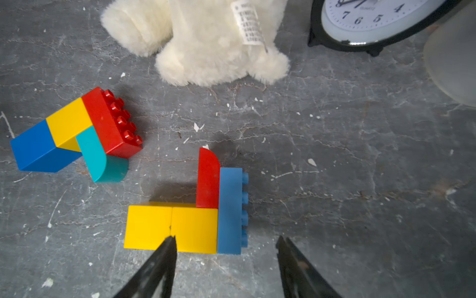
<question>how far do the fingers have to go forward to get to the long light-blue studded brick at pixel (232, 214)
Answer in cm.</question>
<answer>3.0 centimetres</answer>
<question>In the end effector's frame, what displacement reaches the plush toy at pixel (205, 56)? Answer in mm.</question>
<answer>left 19 millimetres, up 90 millimetres, forward 82 millimetres</answer>
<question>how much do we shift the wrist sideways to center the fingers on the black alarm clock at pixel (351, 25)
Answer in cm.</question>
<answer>right 12.0 centimetres</answer>
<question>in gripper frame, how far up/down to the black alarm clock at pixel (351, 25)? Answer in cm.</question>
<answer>up 11.7 centimetres</answer>
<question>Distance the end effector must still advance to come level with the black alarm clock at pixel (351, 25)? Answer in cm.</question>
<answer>13.8 centimetres</answer>
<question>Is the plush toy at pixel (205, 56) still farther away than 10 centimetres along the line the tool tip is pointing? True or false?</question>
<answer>false</answer>
